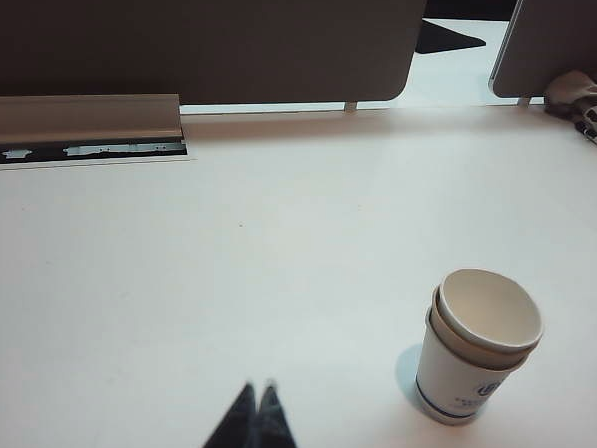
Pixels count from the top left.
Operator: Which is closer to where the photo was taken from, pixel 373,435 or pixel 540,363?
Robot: Pixel 373,435.
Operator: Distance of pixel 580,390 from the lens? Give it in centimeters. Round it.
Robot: Approximately 40 centimeters.
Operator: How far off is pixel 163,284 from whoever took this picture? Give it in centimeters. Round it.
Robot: Approximately 46 centimeters.
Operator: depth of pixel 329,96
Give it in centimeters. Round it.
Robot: Approximately 82 centimeters.
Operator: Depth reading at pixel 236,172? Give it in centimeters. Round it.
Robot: Approximately 64 centimeters.
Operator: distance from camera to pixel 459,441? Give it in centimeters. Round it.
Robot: Approximately 36 centimeters.
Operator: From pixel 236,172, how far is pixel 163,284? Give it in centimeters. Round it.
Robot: Approximately 23 centimeters.
